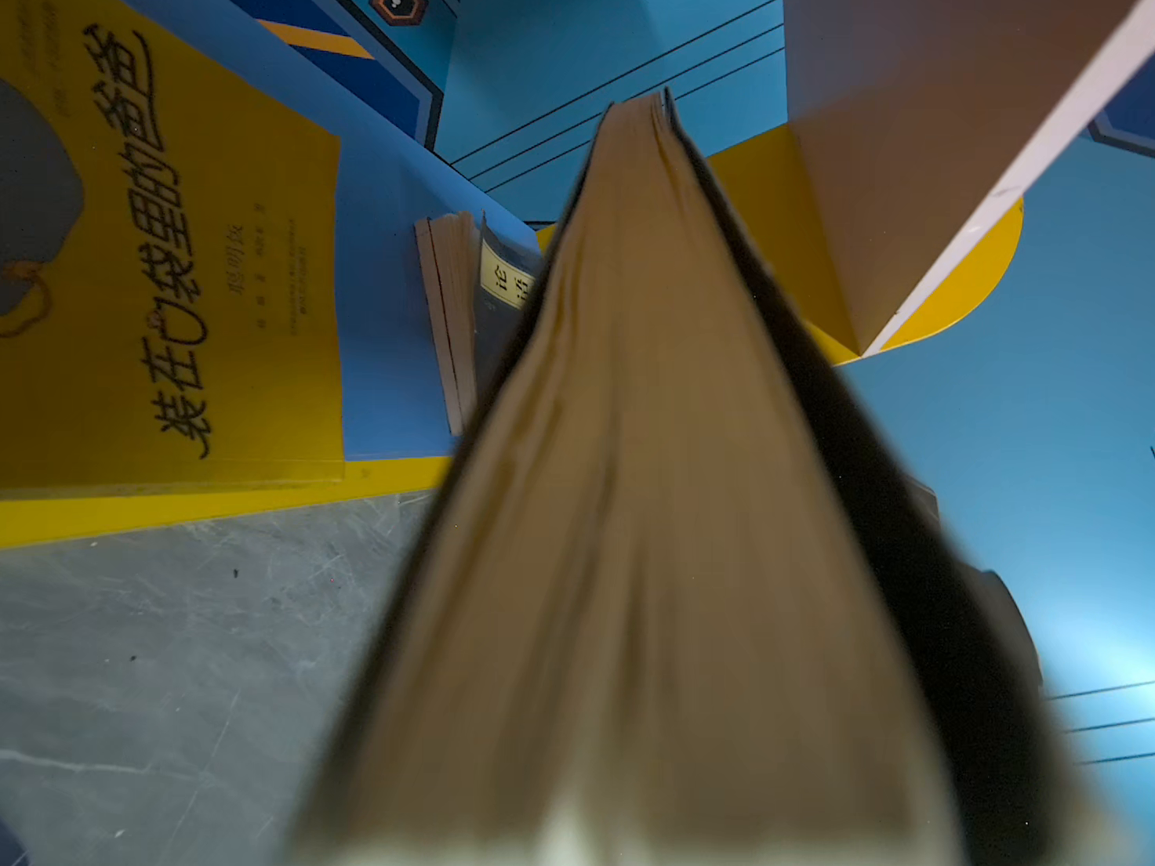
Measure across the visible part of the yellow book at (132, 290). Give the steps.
Actual size ≈ 14.4 cm
Edges: (132, 9), (132, 492)
Apparent size = 492 - 9 = 483 px
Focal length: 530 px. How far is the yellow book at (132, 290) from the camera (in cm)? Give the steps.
Distance = focal length * actual size / apparent size = 530 * 14.4 / 483 = 15.8 cm
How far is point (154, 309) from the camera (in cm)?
16.0
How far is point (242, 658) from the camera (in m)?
0.304
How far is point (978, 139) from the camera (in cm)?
13.3
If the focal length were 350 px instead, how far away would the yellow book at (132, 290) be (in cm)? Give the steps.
Distance = focal length * actual size / apparent size = 350 * 14.4 / 483 = 10.4 cm
